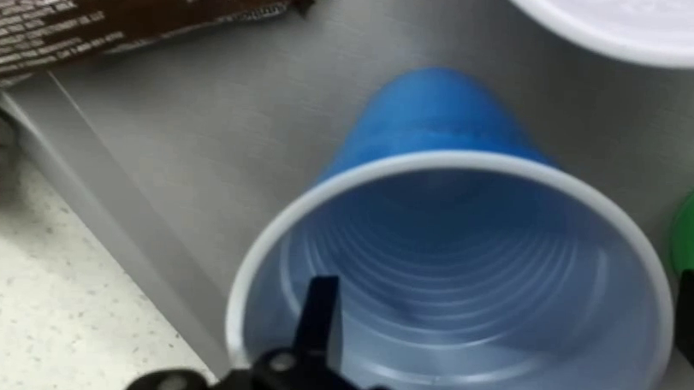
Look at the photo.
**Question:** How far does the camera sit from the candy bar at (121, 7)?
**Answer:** 19.5 centimeters.

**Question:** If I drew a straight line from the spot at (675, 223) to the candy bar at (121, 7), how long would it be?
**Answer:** 21.0 centimeters.

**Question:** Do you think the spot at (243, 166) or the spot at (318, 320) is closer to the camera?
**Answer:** The spot at (318, 320).

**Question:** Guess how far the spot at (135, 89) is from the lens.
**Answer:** 24.1 centimeters.

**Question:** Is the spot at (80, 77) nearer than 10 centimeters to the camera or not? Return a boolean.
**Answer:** False

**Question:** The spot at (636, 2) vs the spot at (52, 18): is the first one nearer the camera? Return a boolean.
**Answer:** True

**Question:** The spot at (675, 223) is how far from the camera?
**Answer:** 23.5 centimeters.

